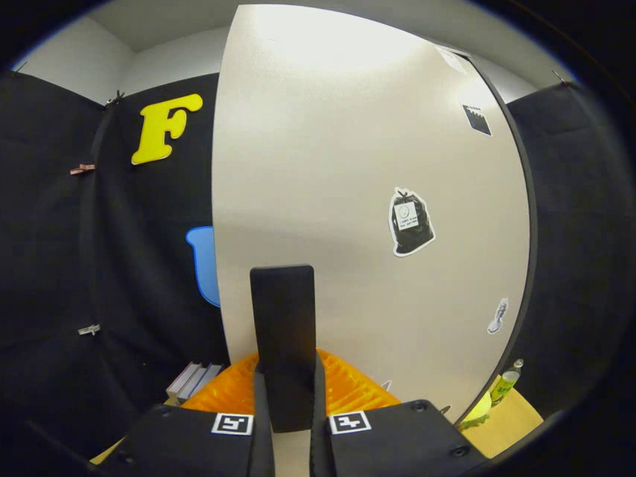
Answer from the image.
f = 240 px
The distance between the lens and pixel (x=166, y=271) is 69 cm.
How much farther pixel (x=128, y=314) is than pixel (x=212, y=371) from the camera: 20 cm.
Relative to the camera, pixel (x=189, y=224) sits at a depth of 70 cm.
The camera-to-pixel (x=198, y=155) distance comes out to 70 cm.
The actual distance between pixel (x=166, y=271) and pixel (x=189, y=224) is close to 20 cm.
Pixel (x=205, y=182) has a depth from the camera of 71 cm.
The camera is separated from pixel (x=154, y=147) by 68 cm.
